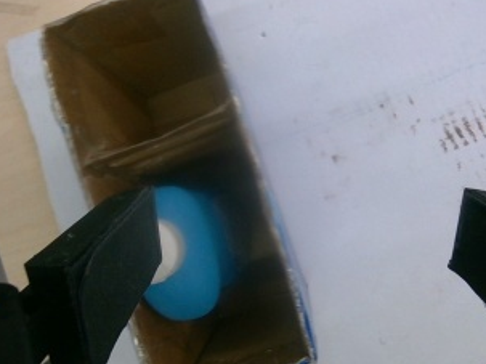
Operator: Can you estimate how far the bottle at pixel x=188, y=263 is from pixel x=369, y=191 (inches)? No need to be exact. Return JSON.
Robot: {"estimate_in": 9}
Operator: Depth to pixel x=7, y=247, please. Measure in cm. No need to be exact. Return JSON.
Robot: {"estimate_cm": 42}
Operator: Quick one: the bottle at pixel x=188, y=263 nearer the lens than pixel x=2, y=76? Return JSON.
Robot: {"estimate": true}
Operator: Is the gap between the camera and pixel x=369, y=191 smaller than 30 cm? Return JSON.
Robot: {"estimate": false}
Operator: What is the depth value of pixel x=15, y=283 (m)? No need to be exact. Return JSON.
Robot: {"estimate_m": 0.41}
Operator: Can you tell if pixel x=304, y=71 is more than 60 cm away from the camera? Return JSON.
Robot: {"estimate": false}
